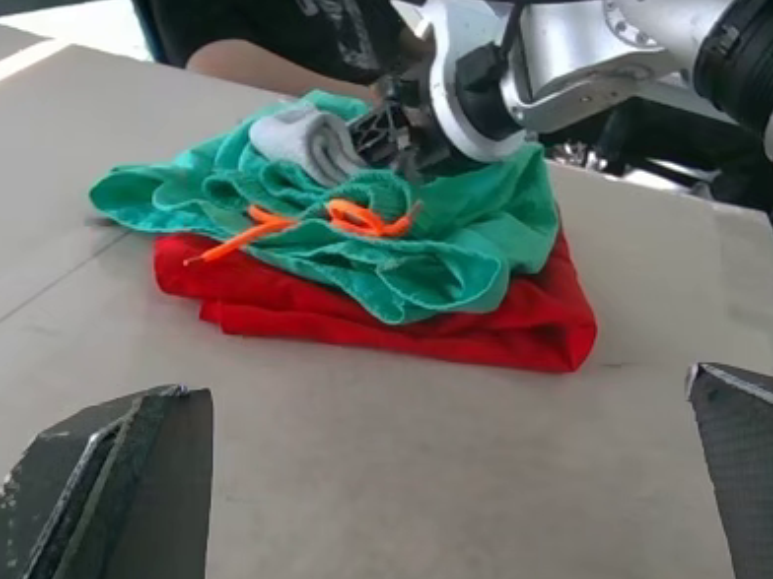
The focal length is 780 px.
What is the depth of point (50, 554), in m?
0.06
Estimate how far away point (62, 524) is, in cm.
6.4
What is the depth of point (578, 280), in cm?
43.2
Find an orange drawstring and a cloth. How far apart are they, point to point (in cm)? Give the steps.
Orange drawstring: at (350, 217), depth ≈ 37.7 cm
Cloth: at (484, 223), depth ≈ 42.3 cm
Difference in the image plane ≈ 7.2 cm
Depth difference = 42.3 - 37.7 = 4.6 cm
Distance = √(difference in the image plane² + depth difference²) = √(7.2² + 4.6²) = 8.5 cm
